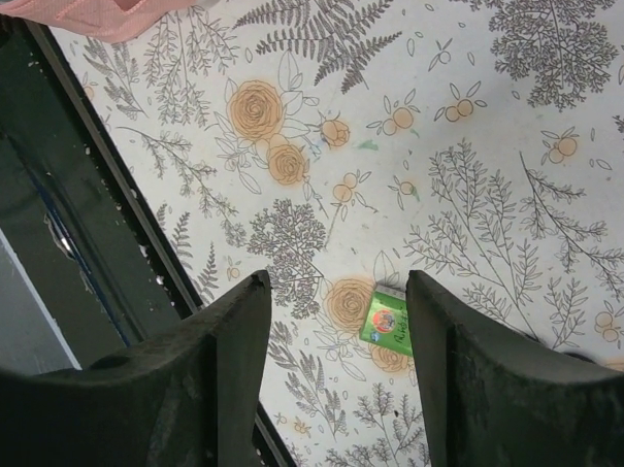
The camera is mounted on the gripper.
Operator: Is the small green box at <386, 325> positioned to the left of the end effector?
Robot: No
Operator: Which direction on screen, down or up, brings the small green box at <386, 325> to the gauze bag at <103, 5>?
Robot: up
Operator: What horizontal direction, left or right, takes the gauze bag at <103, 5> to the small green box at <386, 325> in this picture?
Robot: right
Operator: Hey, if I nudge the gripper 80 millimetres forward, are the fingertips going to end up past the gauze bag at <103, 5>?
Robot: No
